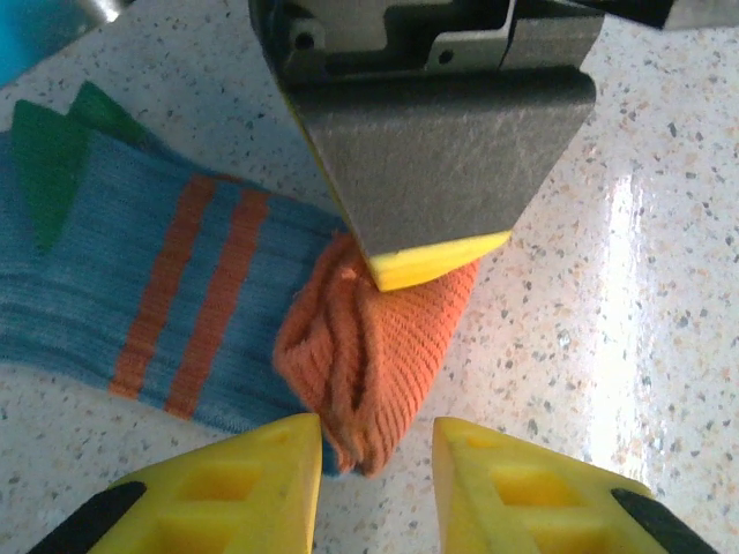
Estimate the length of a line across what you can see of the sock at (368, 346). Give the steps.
Real size ≈ 4.5 cm
Opposite edges: (291, 307), (433, 379)
Apparent size = √((433 - 291)² + (379 - 307)²) = 159 px
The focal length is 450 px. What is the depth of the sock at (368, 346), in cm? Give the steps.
Distance = focal length × real size / apparent size = 450 × 4.5 / 159 = 12.7 cm
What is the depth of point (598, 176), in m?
0.156
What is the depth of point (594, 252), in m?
0.151
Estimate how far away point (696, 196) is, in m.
0.153
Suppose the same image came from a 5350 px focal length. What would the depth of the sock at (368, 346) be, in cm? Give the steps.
Distance = focal length × real size / apparent size = 5350 × 4.5 / 159 = 151.4 cm
